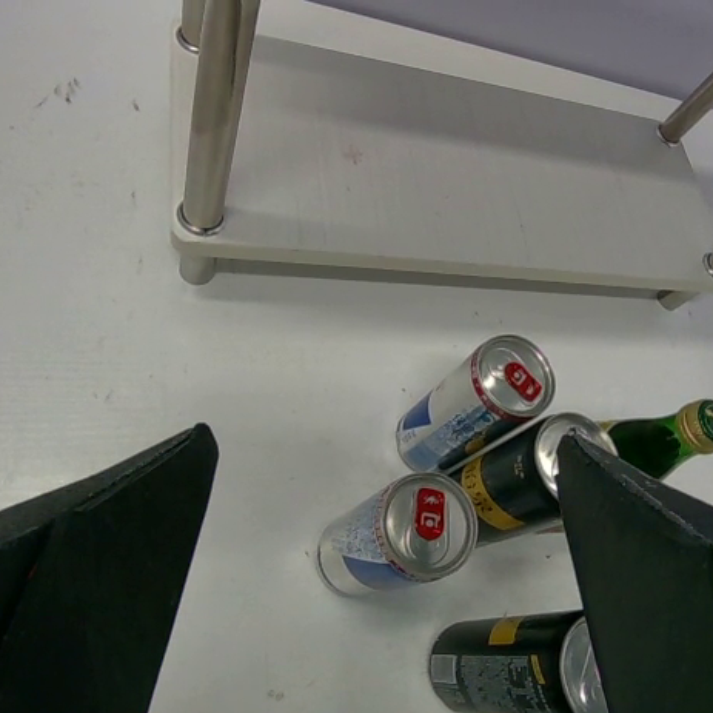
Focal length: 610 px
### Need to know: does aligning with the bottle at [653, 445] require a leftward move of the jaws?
No.

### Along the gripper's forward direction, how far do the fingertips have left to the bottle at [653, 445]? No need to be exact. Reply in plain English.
The fingertips would draw even with the bottle at [653, 445] after a forward move of 4 inches.

